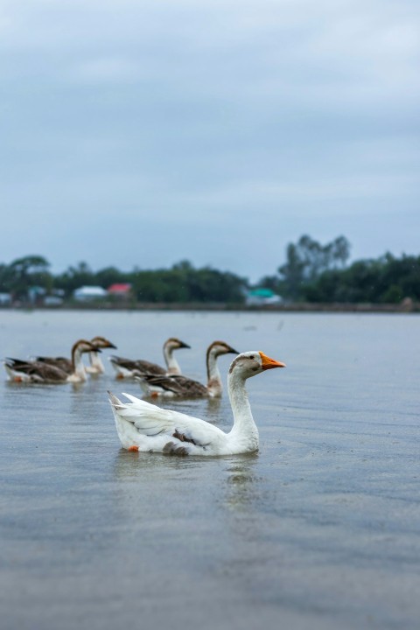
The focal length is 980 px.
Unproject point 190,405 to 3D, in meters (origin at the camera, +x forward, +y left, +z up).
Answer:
(15.83, 0.32, -1.47)

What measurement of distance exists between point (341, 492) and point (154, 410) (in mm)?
2549

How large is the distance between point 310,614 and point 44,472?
13.7ft

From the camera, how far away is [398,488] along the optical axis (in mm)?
8188

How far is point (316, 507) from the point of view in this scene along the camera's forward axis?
7.41 meters

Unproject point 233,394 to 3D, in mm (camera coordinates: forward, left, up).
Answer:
(10445, -248, -846)

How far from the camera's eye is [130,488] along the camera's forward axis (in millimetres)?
8039

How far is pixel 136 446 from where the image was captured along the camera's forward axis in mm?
9883

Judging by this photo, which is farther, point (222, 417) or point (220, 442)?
point (222, 417)

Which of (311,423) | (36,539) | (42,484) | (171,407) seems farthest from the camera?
(171,407)

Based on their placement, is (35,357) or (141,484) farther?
(35,357)

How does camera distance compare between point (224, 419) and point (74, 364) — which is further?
point (74, 364)

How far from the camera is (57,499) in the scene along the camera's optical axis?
24.9ft

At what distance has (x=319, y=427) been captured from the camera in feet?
40.5

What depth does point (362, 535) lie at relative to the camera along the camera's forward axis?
21.8ft

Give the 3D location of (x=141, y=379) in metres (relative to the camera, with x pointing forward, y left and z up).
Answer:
(17.45, 1.23, -1.15)

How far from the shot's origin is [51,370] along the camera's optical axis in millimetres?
19859

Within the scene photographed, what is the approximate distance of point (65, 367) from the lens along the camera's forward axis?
21.5 m

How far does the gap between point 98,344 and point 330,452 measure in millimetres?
14741

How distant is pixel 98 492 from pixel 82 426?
4.45 m

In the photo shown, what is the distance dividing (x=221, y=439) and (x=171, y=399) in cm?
713

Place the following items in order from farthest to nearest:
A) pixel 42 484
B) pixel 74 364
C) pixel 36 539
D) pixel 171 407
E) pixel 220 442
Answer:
1. pixel 74 364
2. pixel 171 407
3. pixel 220 442
4. pixel 42 484
5. pixel 36 539

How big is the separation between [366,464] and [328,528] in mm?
2708
